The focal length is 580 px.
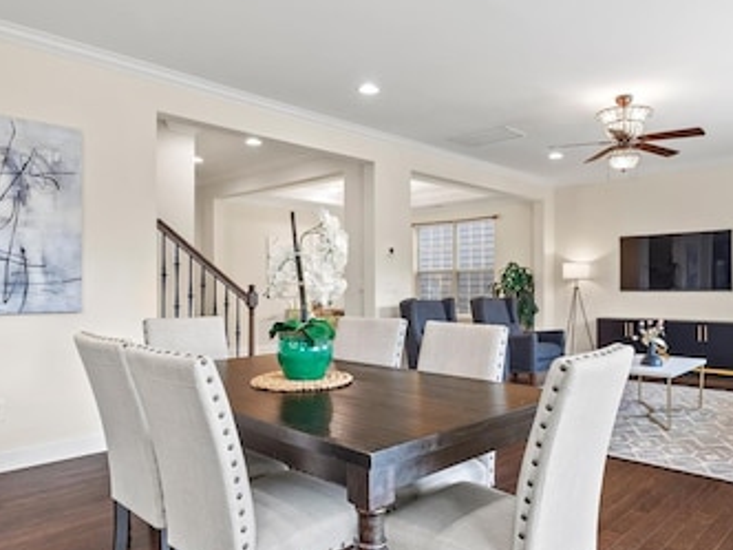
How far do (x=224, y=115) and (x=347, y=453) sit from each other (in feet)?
12.3

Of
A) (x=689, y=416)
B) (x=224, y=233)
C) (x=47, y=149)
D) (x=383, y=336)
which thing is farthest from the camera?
(x=224, y=233)

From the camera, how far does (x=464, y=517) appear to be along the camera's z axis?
62.0 inches

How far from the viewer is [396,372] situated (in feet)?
8.28

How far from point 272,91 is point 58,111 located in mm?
1508

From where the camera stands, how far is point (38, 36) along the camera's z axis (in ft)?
12.0

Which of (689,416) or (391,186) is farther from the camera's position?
(391,186)

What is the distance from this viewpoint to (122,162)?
4.01 m

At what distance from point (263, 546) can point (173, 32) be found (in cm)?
311

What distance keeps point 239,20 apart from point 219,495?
282 centimetres

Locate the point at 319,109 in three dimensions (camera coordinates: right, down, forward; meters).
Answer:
(-0.39, -1.41, 5.05)

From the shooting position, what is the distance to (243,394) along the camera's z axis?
205 centimetres

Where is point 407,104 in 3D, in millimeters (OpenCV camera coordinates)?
(357, -1411, 4892)

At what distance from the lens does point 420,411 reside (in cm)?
173

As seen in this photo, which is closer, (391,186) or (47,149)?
(47,149)

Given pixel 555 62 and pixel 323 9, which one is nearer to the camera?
pixel 323 9

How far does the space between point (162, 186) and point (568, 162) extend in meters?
4.62

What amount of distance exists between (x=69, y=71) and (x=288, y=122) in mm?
1700

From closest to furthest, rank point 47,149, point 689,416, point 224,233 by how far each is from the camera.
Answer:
point 47,149 → point 689,416 → point 224,233

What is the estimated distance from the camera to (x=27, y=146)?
3.61 metres

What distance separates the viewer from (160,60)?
403cm

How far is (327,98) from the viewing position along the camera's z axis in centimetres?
475

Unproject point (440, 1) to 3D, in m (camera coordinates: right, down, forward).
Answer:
(0.41, -1.46, 3.14)
